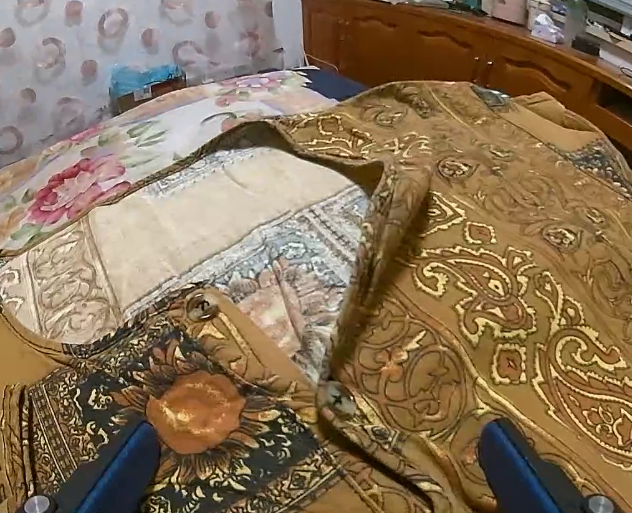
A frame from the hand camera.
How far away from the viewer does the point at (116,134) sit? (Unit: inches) 37 inches.
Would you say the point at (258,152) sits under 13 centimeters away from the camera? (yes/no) No.
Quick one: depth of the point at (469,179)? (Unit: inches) 7 inches.
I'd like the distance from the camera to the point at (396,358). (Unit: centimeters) 12 centimeters.
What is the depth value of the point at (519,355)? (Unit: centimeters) 12 centimeters.
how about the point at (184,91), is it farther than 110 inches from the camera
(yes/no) No.
